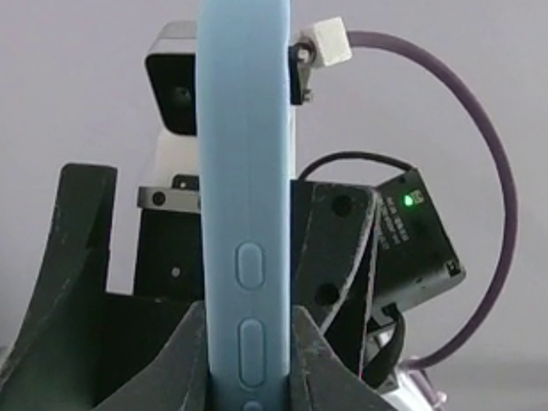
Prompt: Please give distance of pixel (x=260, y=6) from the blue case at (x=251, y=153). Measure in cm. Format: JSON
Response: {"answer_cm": 2}

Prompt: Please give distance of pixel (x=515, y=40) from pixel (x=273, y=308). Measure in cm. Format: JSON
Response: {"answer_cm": 79}

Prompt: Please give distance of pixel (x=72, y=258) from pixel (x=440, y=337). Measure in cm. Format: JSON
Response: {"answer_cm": 70}

